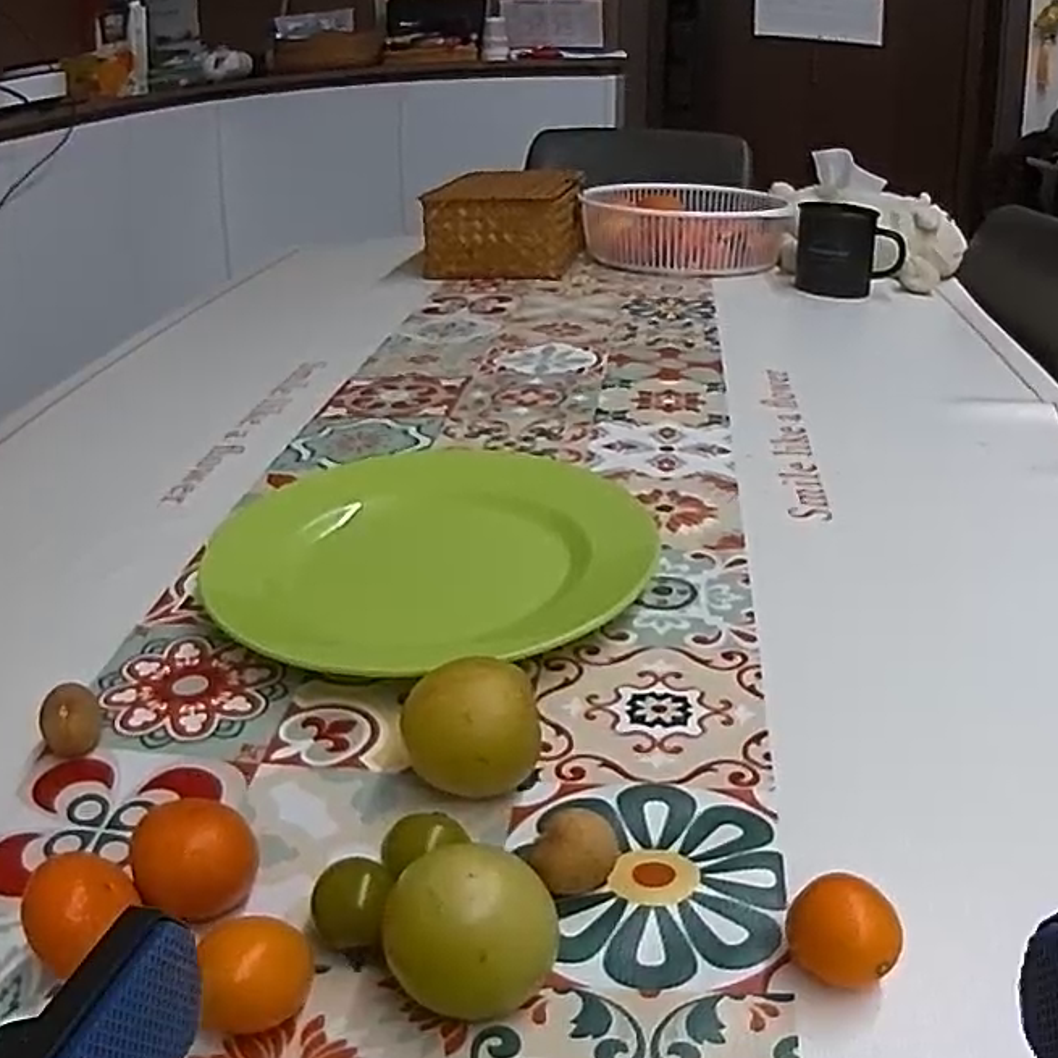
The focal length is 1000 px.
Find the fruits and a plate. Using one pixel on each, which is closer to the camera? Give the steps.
Fruits: pixel (470, 929), depth ≈ 25.0 cm
Plate: pixel (430, 561), depth ≈ 48.6 cm
Comparison: 25.0 < 48.6
Closer: fruits
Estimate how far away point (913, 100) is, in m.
2.257
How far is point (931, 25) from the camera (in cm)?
214.3
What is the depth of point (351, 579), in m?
0.471
